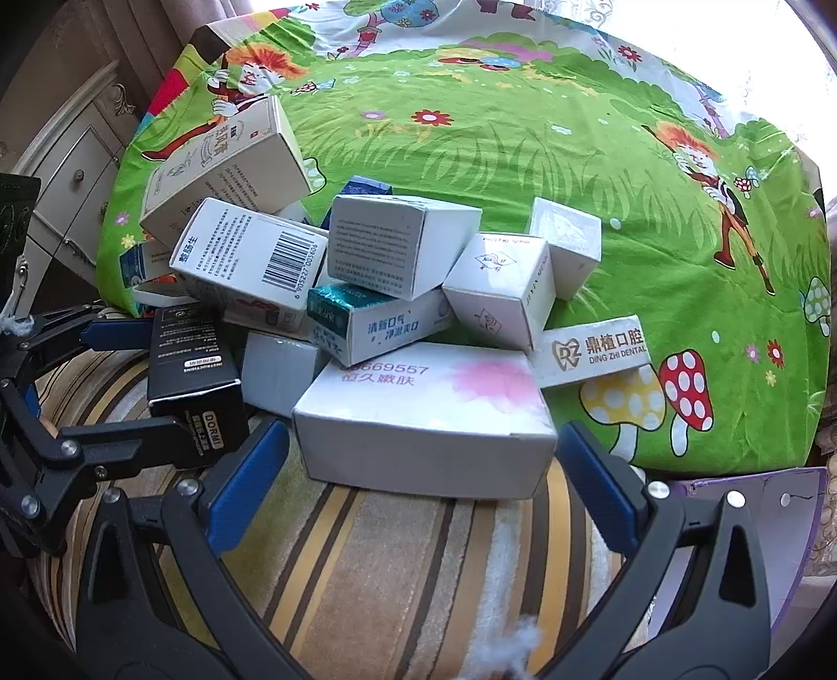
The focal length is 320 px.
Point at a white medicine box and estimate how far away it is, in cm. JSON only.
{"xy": [498, 289], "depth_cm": 13.2}
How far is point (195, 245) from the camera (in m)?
0.113
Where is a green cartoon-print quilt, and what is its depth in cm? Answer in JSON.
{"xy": [492, 104], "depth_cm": 27.0}
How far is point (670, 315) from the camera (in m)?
0.177
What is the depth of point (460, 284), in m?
0.143
